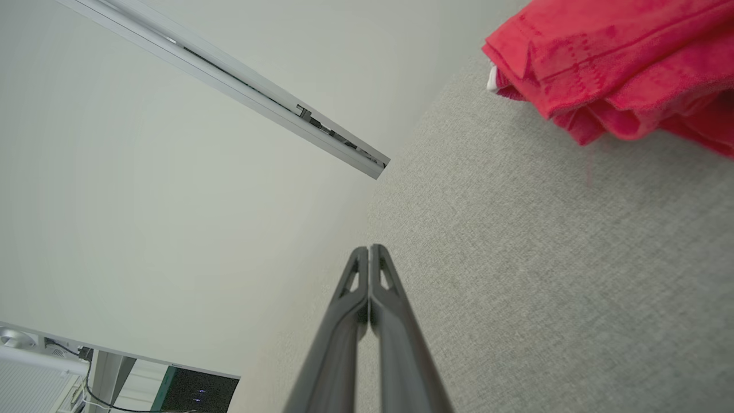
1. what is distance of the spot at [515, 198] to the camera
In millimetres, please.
188
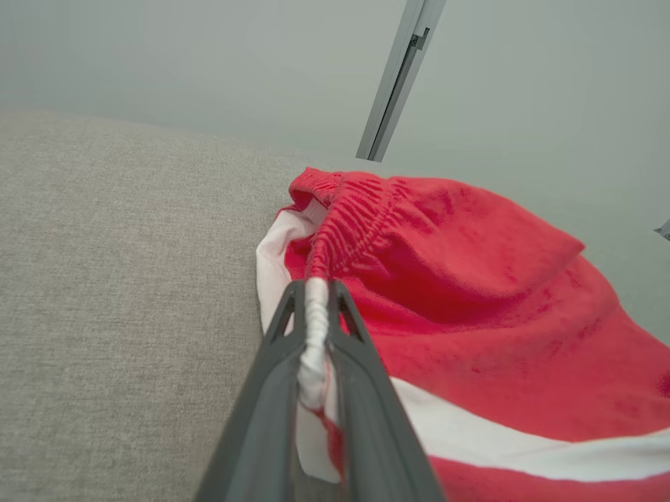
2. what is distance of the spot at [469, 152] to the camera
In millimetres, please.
744
